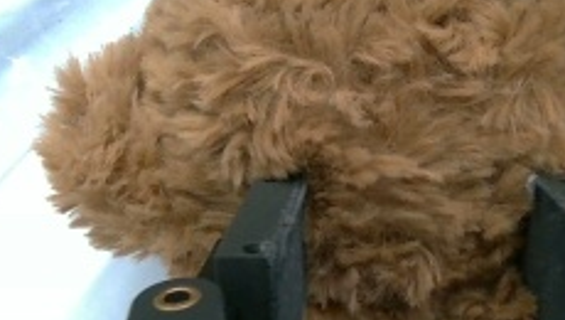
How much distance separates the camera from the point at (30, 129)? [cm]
approx. 25.2 centimetres
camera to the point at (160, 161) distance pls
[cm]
approx. 10.0 centimetres
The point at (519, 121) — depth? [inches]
approx. 3.3 inches
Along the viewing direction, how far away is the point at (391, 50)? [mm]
approx. 86 millimetres
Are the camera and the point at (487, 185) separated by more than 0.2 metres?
no
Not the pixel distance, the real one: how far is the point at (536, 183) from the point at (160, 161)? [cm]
approx. 6.6 centimetres
